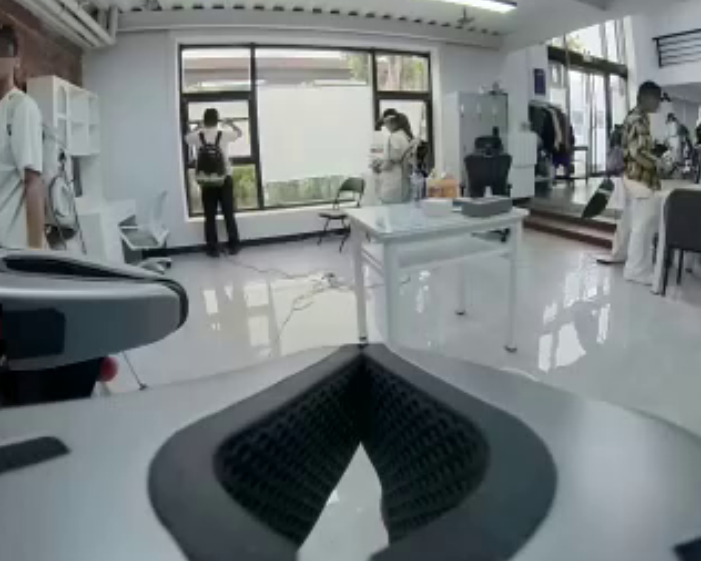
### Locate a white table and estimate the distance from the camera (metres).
<433, 222>, 1.5 meters

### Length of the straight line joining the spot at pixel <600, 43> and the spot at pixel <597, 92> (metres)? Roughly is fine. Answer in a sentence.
The distance from the spot at pixel <600, 43> to the spot at pixel <597, 92> is 0.8 meters.

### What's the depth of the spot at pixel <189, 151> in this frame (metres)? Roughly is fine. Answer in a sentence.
The spot at pixel <189, 151> lies at roughly 3.7 meters from the camera.

